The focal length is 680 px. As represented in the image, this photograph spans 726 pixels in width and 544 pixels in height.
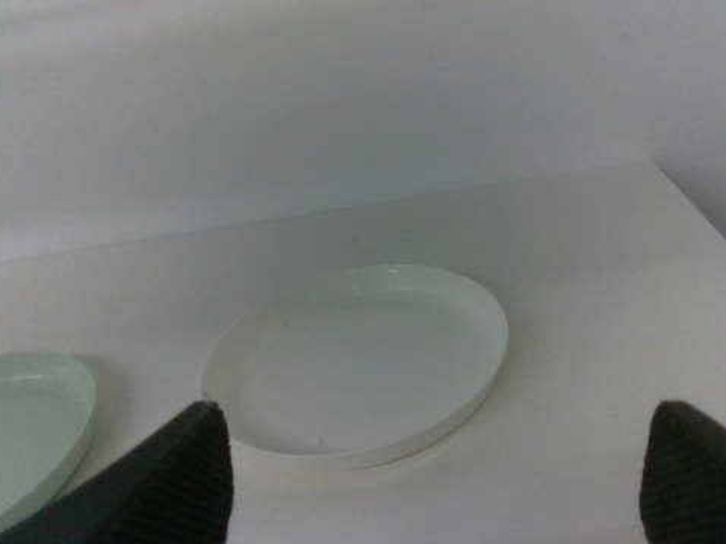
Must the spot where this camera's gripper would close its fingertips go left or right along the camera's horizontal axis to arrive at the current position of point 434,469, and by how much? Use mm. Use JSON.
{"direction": "right", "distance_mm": 23}

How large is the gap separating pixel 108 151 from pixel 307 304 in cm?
26.7

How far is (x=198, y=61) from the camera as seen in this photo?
1.912 feet

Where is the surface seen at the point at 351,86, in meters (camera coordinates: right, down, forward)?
(-0.010, -0.159, 0.590)

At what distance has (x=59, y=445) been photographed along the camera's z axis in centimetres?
40.4

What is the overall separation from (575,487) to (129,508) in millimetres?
262

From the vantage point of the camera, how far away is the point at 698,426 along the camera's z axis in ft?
0.336

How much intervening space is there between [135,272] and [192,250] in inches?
2.09

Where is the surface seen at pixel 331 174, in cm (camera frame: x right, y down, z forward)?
(-2.8, -9.0, 62.9)

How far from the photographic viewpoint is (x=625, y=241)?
1.619 feet

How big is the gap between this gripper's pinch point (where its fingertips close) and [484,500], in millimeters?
207

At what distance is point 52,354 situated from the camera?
1.557 ft

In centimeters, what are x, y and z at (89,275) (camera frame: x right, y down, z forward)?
(-24.1, 0.3, 61.7)

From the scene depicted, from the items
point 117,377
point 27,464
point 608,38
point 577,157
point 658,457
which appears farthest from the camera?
point 577,157

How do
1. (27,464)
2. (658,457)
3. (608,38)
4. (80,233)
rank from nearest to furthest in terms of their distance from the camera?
(658,457) → (27,464) → (608,38) → (80,233)

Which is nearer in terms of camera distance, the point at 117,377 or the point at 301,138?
the point at 117,377

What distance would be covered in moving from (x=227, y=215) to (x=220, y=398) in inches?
11.05

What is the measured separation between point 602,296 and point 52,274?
1.576 ft

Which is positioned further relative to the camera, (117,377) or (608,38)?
(608,38)

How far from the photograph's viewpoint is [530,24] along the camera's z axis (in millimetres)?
563

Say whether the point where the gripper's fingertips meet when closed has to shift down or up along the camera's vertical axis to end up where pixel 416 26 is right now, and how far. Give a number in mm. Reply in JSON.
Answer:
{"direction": "up", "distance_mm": 236}

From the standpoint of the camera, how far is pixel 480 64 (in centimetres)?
57.9

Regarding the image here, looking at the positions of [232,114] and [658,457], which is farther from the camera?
[232,114]

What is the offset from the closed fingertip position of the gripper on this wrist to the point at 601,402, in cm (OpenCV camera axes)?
(11.1, 3.5, 23.0)

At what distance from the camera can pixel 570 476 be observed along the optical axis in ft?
1.017

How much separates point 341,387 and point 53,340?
9.89 inches

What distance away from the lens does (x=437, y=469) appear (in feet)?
1.082
